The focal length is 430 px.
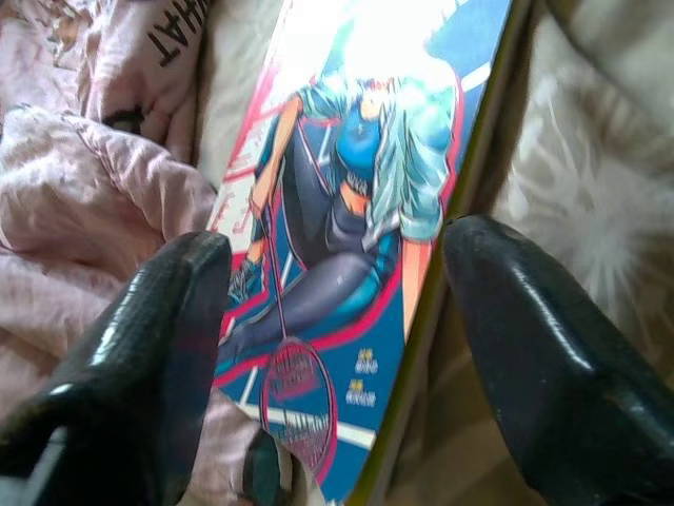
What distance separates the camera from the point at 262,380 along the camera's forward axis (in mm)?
181

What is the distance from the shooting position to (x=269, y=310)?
0.614 ft

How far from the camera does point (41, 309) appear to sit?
0.800 ft

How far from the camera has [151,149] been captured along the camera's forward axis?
0.29 meters

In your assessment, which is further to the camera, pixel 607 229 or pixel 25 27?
pixel 25 27

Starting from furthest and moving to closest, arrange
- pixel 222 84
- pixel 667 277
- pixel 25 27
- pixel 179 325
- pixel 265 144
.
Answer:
1. pixel 25 27
2. pixel 222 84
3. pixel 265 144
4. pixel 667 277
5. pixel 179 325

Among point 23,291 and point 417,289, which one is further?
point 23,291

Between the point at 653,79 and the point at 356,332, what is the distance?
0.362ft

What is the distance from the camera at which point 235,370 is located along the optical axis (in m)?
0.20

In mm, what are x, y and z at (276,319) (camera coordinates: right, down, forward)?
(-26, 31, 182)

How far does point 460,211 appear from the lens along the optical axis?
0.13 metres

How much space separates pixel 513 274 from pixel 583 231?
49 millimetres

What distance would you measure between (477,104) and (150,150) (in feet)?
0.76

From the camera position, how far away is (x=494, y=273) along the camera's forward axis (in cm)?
7.8

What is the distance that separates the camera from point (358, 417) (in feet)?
0.47

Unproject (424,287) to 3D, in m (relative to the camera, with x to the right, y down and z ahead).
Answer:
(0.028, 0.012, 0.133)

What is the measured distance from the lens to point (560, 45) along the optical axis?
0.12m

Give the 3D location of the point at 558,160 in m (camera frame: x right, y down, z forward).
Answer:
(0.060, -0.024, 0.115)

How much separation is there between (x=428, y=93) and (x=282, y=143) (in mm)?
88

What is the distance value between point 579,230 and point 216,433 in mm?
165

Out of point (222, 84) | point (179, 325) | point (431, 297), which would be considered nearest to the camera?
point (179, 325)

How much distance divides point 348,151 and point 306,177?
2.6 centimetres
